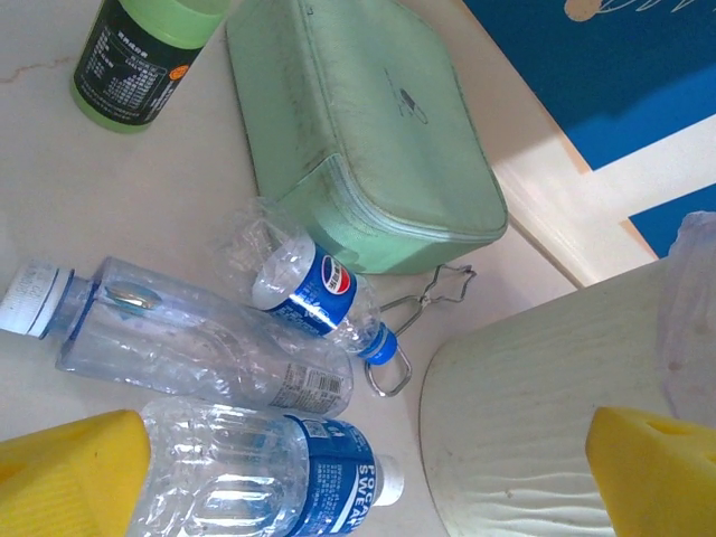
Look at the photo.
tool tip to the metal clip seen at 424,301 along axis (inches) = 11.6
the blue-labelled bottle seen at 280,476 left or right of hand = left
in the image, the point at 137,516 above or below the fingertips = below
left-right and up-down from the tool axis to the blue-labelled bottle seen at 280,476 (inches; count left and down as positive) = 1.5, 4.2
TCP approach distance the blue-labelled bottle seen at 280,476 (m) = 0.074
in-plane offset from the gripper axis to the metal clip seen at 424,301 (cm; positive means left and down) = -5.9, 13.9
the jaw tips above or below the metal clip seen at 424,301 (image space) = below
